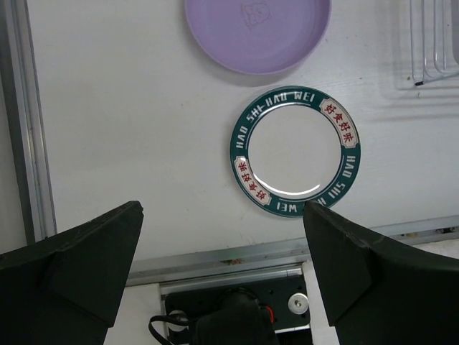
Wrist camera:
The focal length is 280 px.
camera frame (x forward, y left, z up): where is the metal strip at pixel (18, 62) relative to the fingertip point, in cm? (25.3, 30.4, 18.1)
